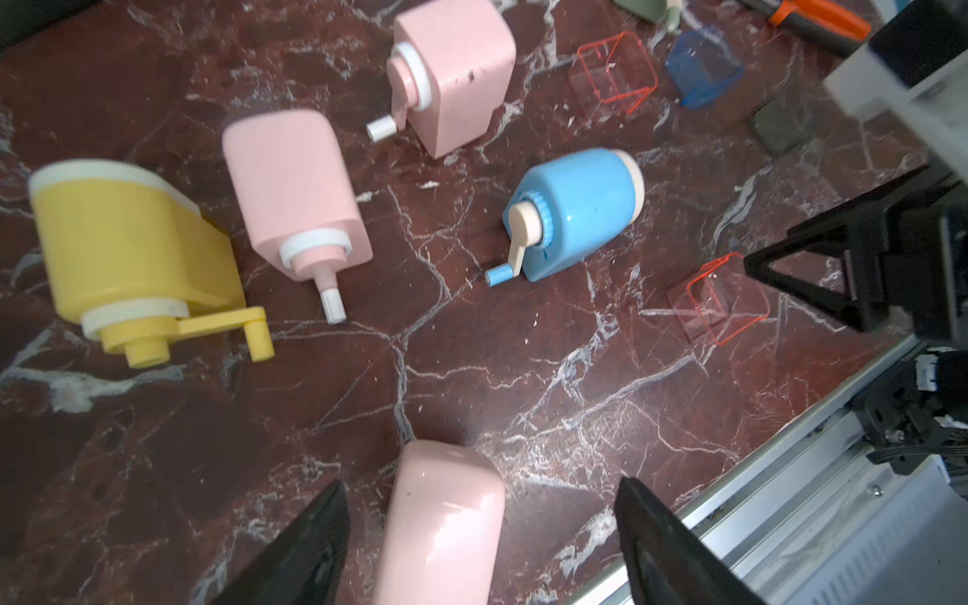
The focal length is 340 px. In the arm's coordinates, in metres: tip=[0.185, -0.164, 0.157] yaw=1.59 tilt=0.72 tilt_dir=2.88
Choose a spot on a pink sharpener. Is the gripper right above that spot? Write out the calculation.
Pink sharpener: pixel (439, 524)
Going straight down, the gripper lands at: (433, 424)
Offset right in the image: about -0.004 m
Offset up in the image: about -0.031 m
Image right, in the arm's axes = (cos(yaw), sin(yaw)) = (cos(1.59), sin(1.59)) = (-0.019, 1.000)
Image up, in the arm's axes = (-sin(yaw), cos(yaw)) = (-1.000, -0.019)
Move = offset right * image right + offset up * image up = -0.004 * (-0.019, 1.000) + (-0.031) * (-1.000, -0.019) = (0.031, -0.003) m
Goal = tip + move = (0.185, -0.164) + (0.031, -0.003) = (0.216, -0.167) m
Length of the move = sqrt(0.031^2 + (-0.003)^2) = 0.031 m
Lined up (within 0.02 m)? 0.031 >= 0.02, so no
